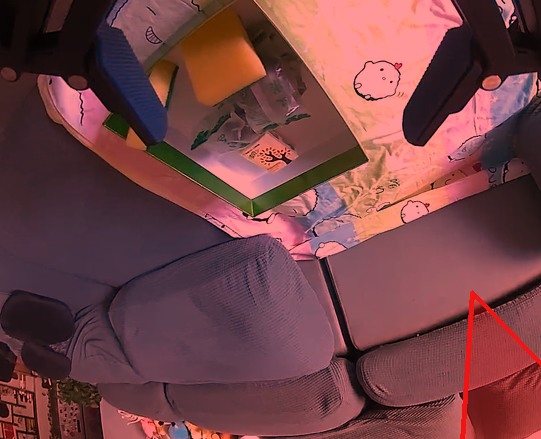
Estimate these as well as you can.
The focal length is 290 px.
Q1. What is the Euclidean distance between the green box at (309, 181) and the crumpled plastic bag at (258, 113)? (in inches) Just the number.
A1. 6.0

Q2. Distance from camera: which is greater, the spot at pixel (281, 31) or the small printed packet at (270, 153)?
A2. small printed packet at (270, 153)

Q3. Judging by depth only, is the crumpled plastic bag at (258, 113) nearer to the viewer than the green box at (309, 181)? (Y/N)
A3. Y.

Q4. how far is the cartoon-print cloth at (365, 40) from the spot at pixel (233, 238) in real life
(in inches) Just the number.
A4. 18.9

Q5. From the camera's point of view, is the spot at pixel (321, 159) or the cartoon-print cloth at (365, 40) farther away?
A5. spot at pixel (321, 159)

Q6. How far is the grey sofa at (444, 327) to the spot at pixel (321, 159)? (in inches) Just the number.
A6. 19.2

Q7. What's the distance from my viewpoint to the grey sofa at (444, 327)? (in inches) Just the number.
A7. 21.0

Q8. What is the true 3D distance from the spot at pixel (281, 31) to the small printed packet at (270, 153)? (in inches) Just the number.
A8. 7.7

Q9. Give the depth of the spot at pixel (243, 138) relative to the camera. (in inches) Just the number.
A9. 12.1

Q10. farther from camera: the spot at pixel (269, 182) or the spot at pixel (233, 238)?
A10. spot at pixel (233, 238)

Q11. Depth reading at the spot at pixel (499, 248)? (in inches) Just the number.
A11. 19.6

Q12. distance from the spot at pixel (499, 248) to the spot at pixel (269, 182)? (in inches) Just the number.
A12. 21.5

